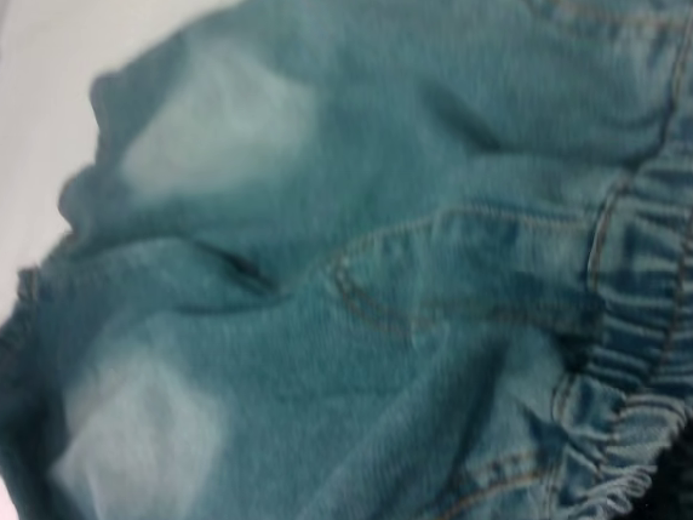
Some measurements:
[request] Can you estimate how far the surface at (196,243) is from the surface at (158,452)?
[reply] About 11.4 cm, straight-line.
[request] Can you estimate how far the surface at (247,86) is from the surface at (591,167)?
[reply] About 23.5 cm, straight-line.
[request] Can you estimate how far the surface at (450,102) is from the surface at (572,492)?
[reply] About 15.5 cm, straight-line.
